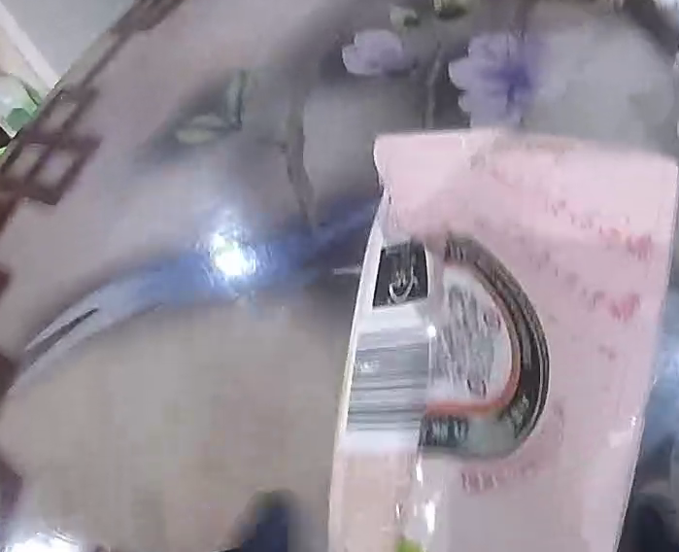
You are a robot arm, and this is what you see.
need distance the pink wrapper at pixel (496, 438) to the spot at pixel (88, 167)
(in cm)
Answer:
Going straight from the pink wrapper at pixel (496, 438) to the spot at pixel (88, 167) covers 22.1 cm.
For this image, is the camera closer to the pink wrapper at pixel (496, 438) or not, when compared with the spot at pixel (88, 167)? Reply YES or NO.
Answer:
YES
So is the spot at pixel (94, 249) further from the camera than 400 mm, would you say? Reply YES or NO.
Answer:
NO
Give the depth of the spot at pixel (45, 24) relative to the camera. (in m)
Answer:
From the viewpoint of this photo, the spot at pixel (45, 24) is 1.434 m away.
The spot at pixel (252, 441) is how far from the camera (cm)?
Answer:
The spot at pixel (252, 441) lies at roughly 15.4 cm from the camera.
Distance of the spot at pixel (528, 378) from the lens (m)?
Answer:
Measured from the camera, the spot at pixel (528, 378) is 0.087 m away.
